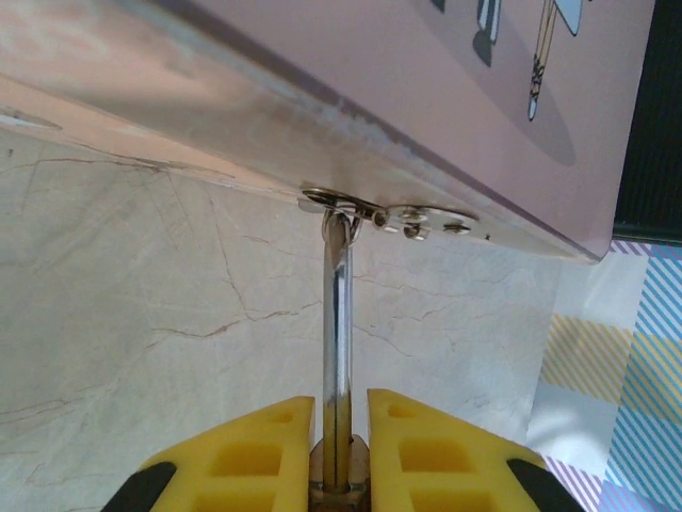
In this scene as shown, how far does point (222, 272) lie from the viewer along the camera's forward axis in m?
0.13

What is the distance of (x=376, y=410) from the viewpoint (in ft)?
0.26

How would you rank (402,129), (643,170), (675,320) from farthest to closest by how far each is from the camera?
1. (675,320)
2. (643,170)
3. (402,129)

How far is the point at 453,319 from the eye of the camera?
271 millimetres

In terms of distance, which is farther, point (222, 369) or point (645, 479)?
point (645, 479)

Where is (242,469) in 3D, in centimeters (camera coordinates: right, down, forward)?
(-1.6, 3.6, 7.1)

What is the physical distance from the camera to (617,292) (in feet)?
1.62

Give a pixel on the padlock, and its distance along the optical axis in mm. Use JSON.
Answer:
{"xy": [339, 473], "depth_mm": 72}

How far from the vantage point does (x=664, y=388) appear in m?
0.46

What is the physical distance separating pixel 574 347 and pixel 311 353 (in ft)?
1.53

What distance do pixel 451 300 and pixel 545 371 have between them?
13.96 inches

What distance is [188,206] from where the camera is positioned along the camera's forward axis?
0.12 meters

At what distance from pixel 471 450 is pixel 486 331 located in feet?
0.89

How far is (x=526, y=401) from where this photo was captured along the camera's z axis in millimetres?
455

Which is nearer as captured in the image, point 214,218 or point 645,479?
point 214,218

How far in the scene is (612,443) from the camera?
48.1 cm

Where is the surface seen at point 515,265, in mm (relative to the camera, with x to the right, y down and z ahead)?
(151, 6, 348)

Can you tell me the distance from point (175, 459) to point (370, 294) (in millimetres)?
139
